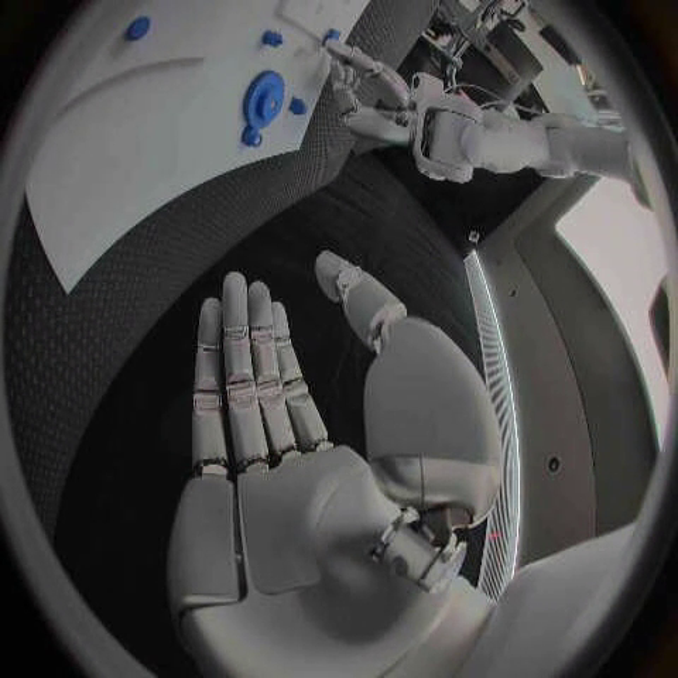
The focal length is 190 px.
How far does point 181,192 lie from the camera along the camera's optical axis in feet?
0.449

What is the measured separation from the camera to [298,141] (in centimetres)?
27.7

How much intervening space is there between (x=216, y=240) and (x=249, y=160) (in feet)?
0.370

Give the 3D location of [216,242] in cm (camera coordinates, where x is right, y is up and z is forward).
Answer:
(-18.8, 12.5, 25.8)

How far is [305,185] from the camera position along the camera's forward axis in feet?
1.495

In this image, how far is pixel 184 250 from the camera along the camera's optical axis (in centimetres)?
19.5

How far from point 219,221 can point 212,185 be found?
6.1 cm

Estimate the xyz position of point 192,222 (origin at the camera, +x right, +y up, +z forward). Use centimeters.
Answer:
(-17.6, 11.7, 18.3)

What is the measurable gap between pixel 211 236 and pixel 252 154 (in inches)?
4.44

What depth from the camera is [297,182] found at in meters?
0.396

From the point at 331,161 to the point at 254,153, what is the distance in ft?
1.247

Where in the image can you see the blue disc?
[263,99]

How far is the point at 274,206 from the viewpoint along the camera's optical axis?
37.6cm

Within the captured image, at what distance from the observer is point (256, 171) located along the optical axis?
24.0cm

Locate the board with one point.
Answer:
(127,170)

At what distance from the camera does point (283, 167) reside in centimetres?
30.0
